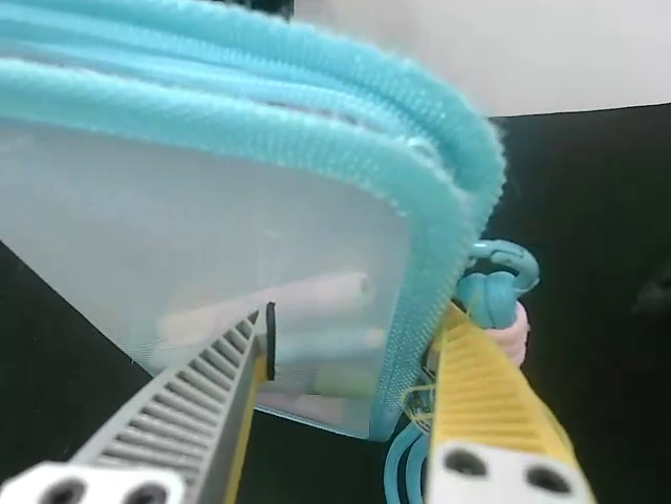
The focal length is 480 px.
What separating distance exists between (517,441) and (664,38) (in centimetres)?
39.9

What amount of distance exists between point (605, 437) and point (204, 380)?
0.259 metres

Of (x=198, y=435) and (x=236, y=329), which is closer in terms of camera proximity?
(x=198, y=435)

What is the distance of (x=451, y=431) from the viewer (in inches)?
3.30

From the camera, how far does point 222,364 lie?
0.105 meters

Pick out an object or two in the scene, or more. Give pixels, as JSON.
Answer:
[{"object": "pouch", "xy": [231, 209]}]

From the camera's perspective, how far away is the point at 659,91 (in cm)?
34.8

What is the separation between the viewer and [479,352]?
10.6 centimetres

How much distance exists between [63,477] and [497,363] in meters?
0.081

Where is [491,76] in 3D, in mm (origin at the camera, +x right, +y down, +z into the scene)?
(149, -149, 425)

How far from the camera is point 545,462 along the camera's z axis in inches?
2.86

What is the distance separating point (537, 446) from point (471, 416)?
0.040ft

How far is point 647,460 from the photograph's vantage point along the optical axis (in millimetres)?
255

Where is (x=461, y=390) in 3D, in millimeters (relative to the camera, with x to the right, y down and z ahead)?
(27, 29, 94)

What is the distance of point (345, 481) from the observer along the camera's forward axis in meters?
0.223

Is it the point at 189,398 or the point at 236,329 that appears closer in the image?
the point at 189,398

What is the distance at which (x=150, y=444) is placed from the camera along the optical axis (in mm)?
81
